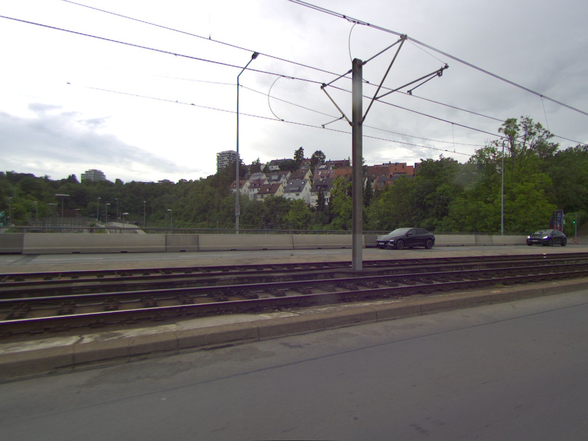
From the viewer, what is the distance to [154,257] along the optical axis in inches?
565

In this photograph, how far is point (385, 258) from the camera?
15120 mm

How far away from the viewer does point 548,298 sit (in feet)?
23.9

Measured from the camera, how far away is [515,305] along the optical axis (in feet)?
21.8

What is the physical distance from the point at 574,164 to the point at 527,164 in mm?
43805

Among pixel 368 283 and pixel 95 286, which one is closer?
pixel 95 286

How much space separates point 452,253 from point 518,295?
32.2 feet

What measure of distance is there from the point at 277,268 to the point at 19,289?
6.21 metres

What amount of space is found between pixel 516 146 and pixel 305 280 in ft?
162

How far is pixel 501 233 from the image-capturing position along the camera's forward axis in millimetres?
35272

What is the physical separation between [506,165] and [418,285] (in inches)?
1785

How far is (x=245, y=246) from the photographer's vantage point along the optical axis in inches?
831

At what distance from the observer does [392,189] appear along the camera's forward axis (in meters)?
60.0

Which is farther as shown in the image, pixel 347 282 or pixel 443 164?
pixel 443 164

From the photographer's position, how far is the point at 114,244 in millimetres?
17771

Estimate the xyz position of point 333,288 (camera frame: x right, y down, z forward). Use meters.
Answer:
(0.91, 1.52, 8.41)

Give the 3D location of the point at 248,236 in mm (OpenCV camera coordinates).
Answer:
(-2710, 915, 21549)

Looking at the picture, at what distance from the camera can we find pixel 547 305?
6527 millimetres

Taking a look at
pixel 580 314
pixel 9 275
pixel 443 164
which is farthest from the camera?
pixel 443 164

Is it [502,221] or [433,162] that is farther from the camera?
[433,162]

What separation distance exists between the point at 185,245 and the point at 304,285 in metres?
12.5

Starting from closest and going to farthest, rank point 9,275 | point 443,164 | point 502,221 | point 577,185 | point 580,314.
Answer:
1. point 580,314
2. point 9,275
3. point 502,221
4. point 443,164
5. point 577,185

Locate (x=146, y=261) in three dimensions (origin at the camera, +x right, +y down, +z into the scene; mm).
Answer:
(-4702, 1272, 11541)
